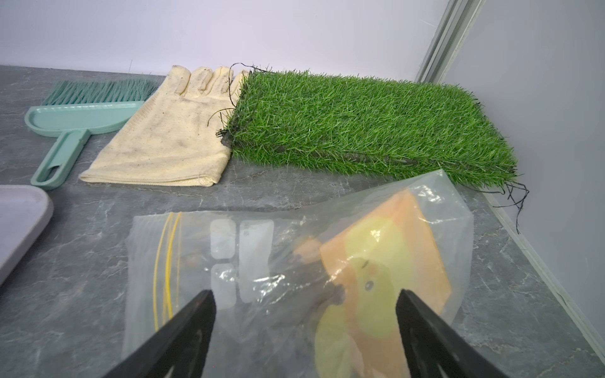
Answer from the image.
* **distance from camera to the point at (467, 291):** 7.0 in.
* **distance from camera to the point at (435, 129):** 10.2 in.
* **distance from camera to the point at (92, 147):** 9.9 in.
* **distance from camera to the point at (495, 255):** 8.0 in.
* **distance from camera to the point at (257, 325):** 6.0 in.
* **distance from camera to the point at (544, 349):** 6.1 in.
